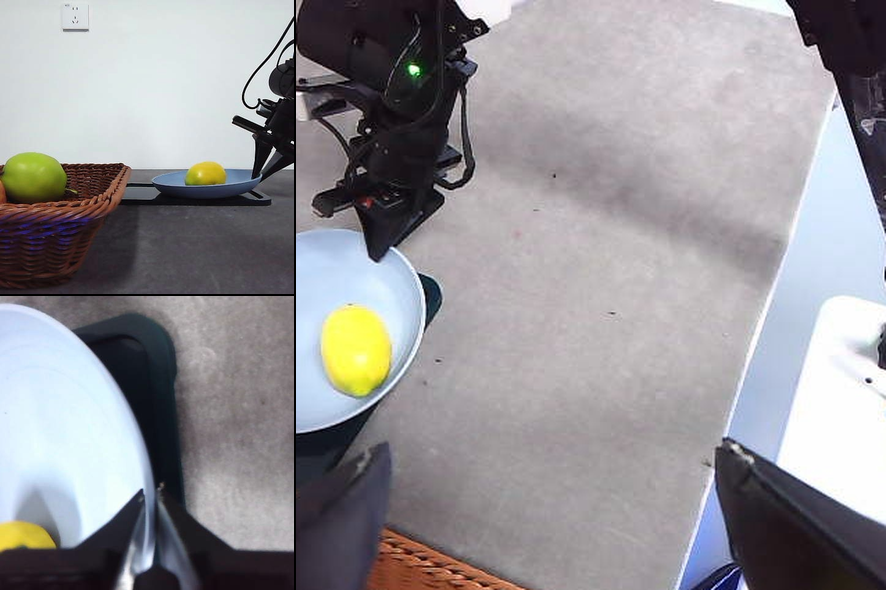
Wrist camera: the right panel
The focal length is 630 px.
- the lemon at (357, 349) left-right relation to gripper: left
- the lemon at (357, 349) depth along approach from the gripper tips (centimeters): 35.7
